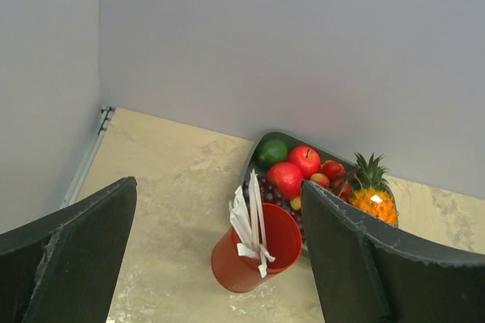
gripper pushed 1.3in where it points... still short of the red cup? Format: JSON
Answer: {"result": true}
